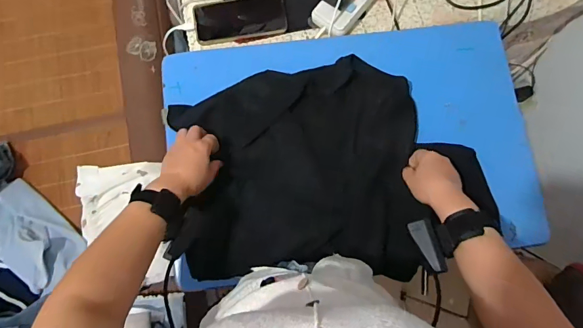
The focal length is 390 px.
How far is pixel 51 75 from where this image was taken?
40.02 inches

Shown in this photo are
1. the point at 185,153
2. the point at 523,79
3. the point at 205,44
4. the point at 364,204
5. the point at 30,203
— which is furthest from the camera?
the point at 523,79

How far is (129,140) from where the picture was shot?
97.9 centimetres

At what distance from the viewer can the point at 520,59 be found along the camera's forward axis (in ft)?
3.038

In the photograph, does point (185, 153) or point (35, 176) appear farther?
point (35, 176)

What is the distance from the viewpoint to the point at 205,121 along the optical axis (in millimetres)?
625

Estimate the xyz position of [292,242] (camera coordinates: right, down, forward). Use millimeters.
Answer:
(2, 123, 604)

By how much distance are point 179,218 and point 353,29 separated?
0.454 metres

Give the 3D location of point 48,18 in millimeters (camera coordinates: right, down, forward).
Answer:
(-648, -390, 1033)

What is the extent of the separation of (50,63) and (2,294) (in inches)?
22.66

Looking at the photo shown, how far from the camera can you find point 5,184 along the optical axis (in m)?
0.934

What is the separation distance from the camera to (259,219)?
24.19 inches

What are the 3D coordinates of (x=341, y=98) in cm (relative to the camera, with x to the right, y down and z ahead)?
(8.1, -10.7, 63.0)

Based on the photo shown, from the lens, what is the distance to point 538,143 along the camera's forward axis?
0.969 meters

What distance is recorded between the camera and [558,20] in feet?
2.678

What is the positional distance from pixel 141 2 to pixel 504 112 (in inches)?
36.48

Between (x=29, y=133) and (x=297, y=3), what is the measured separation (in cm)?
75.1

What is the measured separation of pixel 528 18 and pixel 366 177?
1.527 ft

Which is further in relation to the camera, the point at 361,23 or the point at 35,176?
the point at 35,176

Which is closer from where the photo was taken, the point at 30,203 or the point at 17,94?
the point at 30,203

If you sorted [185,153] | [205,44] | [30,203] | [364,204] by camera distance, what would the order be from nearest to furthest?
[185,153] → [364,204] → [205,44] → [30,203]

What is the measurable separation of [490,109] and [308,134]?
316 mm

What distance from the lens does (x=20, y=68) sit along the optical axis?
1019 millimetres
